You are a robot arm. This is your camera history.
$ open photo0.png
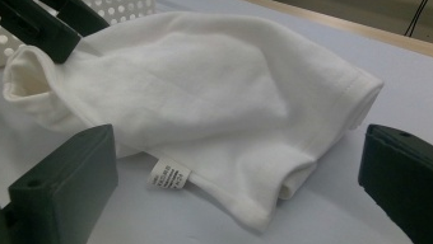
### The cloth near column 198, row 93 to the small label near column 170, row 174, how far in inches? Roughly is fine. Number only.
2

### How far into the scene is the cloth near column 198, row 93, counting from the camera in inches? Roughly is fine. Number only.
7

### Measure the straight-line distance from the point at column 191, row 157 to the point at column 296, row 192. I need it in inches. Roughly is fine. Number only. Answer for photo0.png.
3

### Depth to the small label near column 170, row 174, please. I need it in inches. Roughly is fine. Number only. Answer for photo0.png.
7

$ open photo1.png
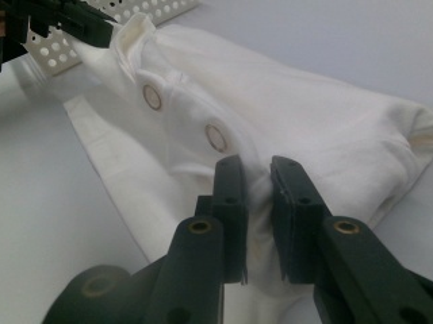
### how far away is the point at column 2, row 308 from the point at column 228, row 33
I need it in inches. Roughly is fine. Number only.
13

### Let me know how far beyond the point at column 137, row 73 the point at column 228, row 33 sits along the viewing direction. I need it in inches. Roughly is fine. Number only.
6

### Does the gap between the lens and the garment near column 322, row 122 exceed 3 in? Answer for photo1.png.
yes

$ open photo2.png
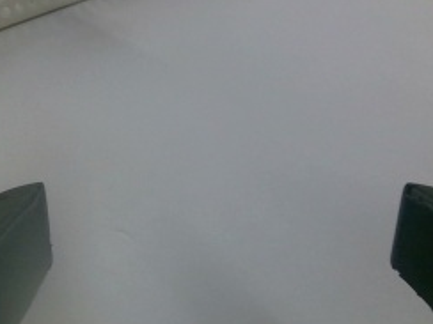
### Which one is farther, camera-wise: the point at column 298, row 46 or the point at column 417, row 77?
point at column 298, row 46

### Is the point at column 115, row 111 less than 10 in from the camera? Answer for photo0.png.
yes

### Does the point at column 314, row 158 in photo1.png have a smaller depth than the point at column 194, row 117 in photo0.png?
yes

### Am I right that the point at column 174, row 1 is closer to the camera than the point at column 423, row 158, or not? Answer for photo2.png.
no

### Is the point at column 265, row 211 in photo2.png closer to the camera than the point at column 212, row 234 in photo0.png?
no

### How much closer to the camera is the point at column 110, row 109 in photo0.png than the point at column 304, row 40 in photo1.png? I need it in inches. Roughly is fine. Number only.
5

